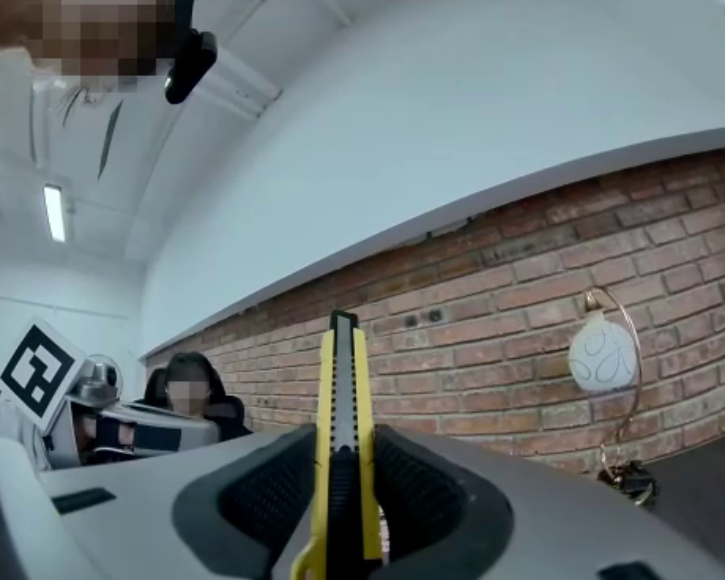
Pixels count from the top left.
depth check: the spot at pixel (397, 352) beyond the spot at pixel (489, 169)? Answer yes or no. yes
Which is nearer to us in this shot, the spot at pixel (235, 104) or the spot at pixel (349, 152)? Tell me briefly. The spot at pixel (349, 152).
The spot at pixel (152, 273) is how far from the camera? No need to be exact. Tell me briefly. Around 260 cm.
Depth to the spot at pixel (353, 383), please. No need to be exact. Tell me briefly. Looks like 12 cm.
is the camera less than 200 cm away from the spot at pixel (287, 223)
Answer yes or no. yes
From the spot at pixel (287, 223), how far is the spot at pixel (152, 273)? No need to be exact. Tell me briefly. ~311 cm
